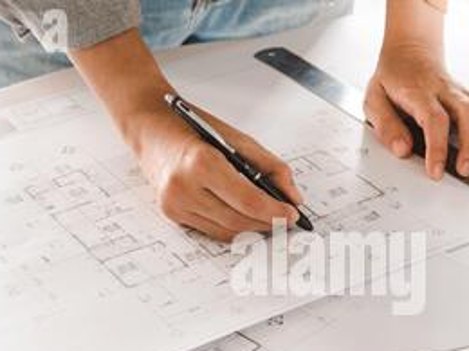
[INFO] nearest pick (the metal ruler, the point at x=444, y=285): point at x=444, y=285
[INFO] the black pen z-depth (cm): 109.0
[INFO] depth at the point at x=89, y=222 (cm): 109.6
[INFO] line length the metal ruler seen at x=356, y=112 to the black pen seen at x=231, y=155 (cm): 15.4
